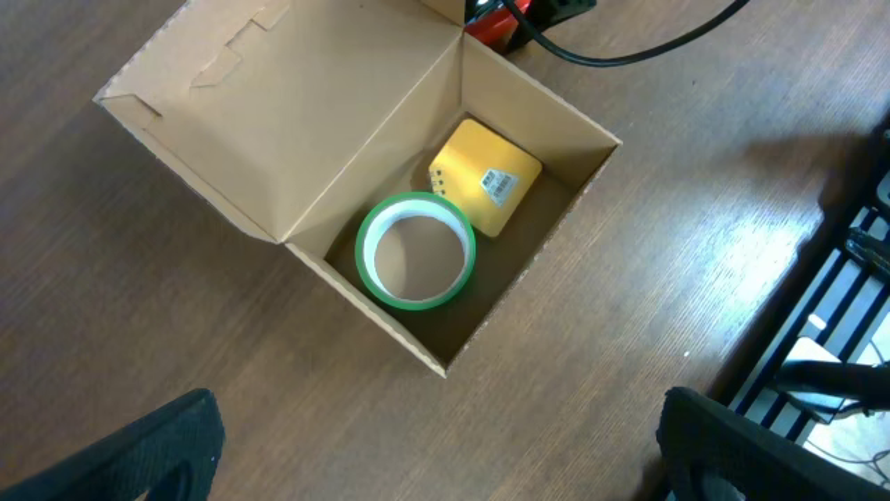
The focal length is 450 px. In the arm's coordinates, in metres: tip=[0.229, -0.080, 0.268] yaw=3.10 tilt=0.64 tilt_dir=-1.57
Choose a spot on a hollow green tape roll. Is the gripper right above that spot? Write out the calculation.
Hollow green tape roll: pixel (412, 203)
Going straight down, the gripper lands at: (453, 355)
Offset right in the picture ≈ -0.032 m
Offset up in the picture ≈ 0.112 m
Picture right, in the arm's axes = (cos(yaw), sin(yaw)) = (cos(3.10), sin(3.10)) = (-0.999, 0.042)
Picture up, in the arm's axes = (-sin(yaw), cos(yaw)) = (-0.042, -0.999)
Move = offset right × picture right + offset up × picture up = -0.032 × (-0.999, 0.042) + 0.112 × (-0.042, -0.999) = (0.027, -0.113) m
Target = tip + move = (0.229, -0.080) + (0.027, -0.113) = (0.256, -0.193) m
Length of the move = √(0.027² + (-0.113)²) = 0.116 m
Lined up (within 0.02 m)? 0.116 ≥ 0.02, so no
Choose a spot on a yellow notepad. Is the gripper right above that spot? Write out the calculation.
Yellow notepad: pixel (483, 171)
Going straight down, the gripper lands at: (453, 355)
Offset right in the picture ≈ 0.024 m
Offset up in the picture ≈ 0.151 m
Picture right, in the arm's axes = (cos(yaw), sin(yaw)) = (cos(3.10), sin(3.10)) = (-0.999, 0.042)
Picture up, in the arm's axes = (-sin(yaw), cos(yaw)) = (-0.042, -0.999)
Move = offset right × picture right + offset up × picture up = 0.024 × (-0.999, 0.042) + 0.151 × (-0.042, -0.999) = (-0.030, -0.150) m
Target = tip + move = (0.229, -0.080) + (-0.030, -0.150) = (0.199, -0.230) m
Length of the move = √((-0.030)² + (-0.150)²) = 0.153 m
Lined up (within 0.02 m)? 0.153 ≥ 0.02, so no
